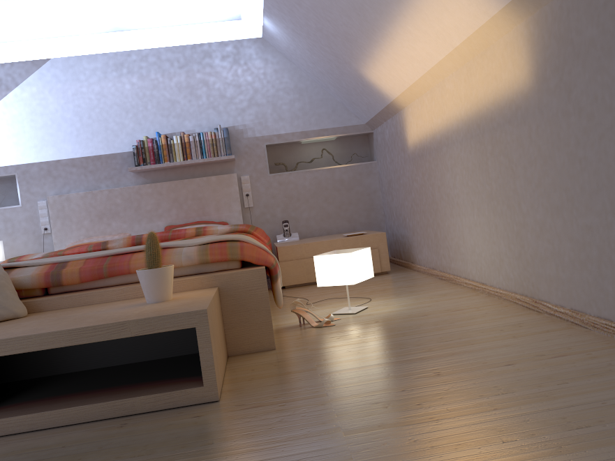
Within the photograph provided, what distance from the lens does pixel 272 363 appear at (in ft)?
8.02

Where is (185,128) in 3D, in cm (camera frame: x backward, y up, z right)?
(-562, 92, -110)

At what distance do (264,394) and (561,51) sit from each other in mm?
1632

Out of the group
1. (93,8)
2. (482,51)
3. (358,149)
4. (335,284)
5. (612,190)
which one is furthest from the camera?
(358,149)

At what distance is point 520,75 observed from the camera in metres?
2.62

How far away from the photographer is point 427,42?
10.9 ft

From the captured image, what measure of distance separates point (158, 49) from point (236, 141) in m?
1.08

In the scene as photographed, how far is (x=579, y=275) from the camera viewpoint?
236 centimetres

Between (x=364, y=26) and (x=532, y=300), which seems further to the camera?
(x=364, y=26)

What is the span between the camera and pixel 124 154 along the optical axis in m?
5.58

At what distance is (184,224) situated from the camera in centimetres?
547

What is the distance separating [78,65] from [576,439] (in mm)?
5287

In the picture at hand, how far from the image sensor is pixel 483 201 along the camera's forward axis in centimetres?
325

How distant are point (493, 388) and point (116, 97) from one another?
185 inches

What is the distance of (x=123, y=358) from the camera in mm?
2543

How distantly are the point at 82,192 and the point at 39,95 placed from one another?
3.12ft

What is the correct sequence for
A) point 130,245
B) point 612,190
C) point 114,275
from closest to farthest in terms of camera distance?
point 612,190, point 114,275, point 130,245

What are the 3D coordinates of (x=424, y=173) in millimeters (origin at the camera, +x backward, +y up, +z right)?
(-4260, 396, 812)

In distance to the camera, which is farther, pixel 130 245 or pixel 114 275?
pixel 130 245

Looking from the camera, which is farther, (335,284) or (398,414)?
(335,284)

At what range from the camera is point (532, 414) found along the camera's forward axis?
1541 mm

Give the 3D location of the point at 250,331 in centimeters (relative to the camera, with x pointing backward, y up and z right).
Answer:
(-268, -44, -25)

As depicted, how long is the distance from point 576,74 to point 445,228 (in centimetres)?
187
